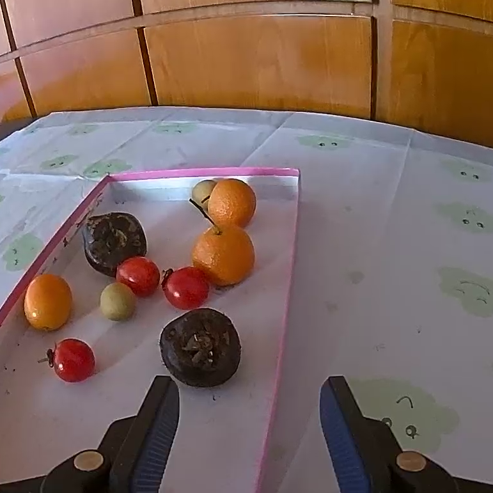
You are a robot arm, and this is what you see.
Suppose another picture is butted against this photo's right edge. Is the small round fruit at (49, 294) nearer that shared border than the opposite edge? no
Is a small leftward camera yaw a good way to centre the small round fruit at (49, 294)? yes
